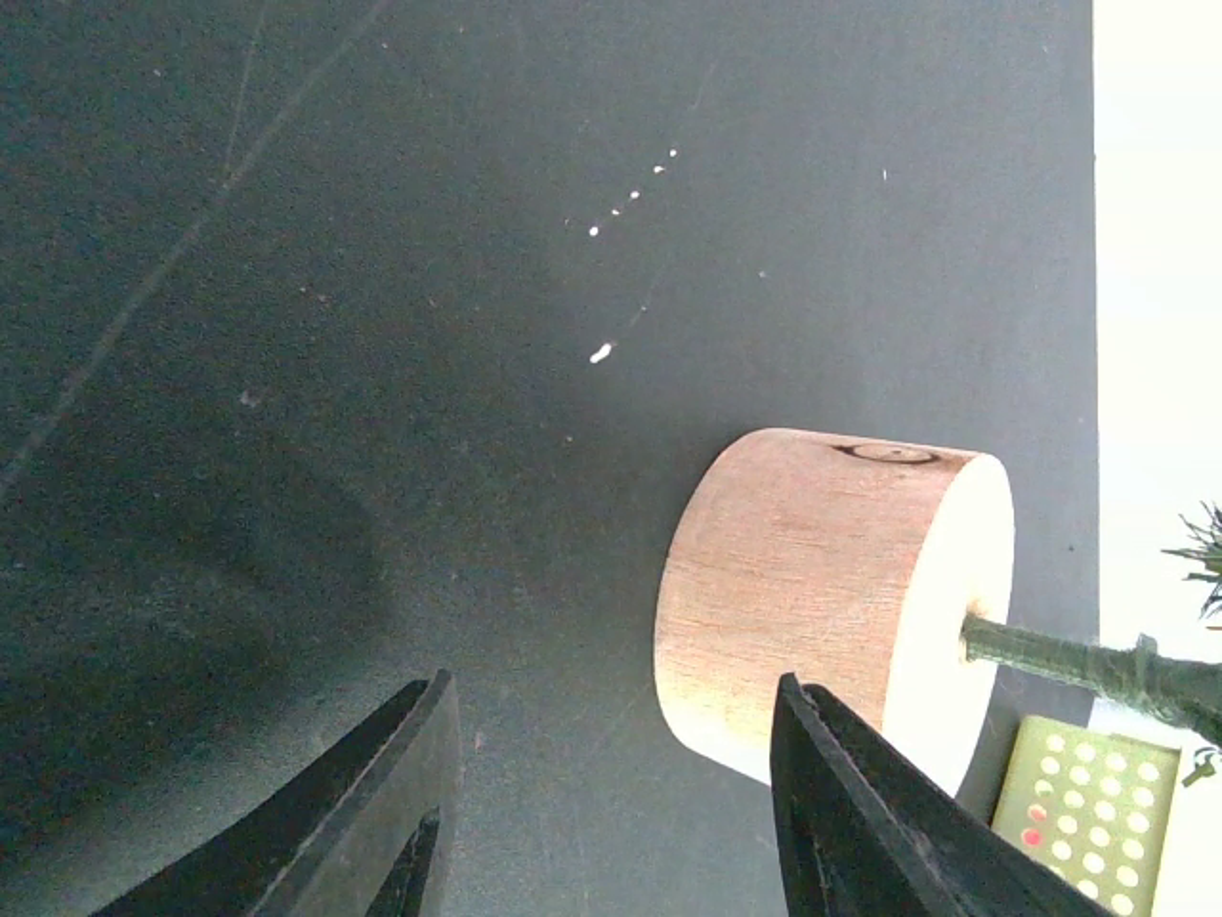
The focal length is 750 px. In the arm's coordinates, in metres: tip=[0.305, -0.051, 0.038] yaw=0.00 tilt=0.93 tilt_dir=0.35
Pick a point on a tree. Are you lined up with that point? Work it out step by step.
Tree: pixel (1177, 692)
Going straight down, the gripper lands at: (456, 655)
Error right in the picture ≈ 0.088 m
Error up in the picture ≈ -0.013 m
Picture right, in the arm's axes = (cos(yaw), sin(yaw)) = (cos(0.00), sin(0.00)) = (1.000, 0.000)
Picture up, in the arm's axes = (-sin(yaw), cos(yaw)) = (0.000, 1.000)
Move = error right × picture right + error up × picture up = 0.088 × (1.000, 0.000) + (-0.013) × (0.000, 1.000) = (0.088, -0.013) m
Target = tip + move = (0.305, -0.051) + (0.088, -0.013) = (0.393, -0.064) m
Length of the move = √(0.088² + (-0.013)²) = 0.089 m
Lined up (within 0.02 m)? 0.089 ≥ 0.02, so no
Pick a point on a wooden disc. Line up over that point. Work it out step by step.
Wooden disc: pixel (833, 558)
Going straight down, the gripper lands at: (456, 655)
Error right in the picture ≈ 0.059 m
Error up in the picture ≈ 0.008 m
Picture right, in the arm's axes = (cos(yaw), sin(yaw)) = (cos(0.00), sin(0.00)) = (1.000, 0.000)
Picture up, in the arm's axes = (-sin(yaw), cos(yaw)) = (0.000, 1.000)
Move = error right × picture right + error up × picture up = 0.059 × (1.000, 0.000) + 0.008 × (0.000, 1.000) = (0.059, 0.008) m
Target = tip + move = (0.305, -0.051) + (0.059, 0.008) = (0.364, -0.043) m
Length of the move = √(0.059² + 0.008²) = 0.060 m
Lined up already (within 0.02 m)? 0.060 ≥ 0.02, so no
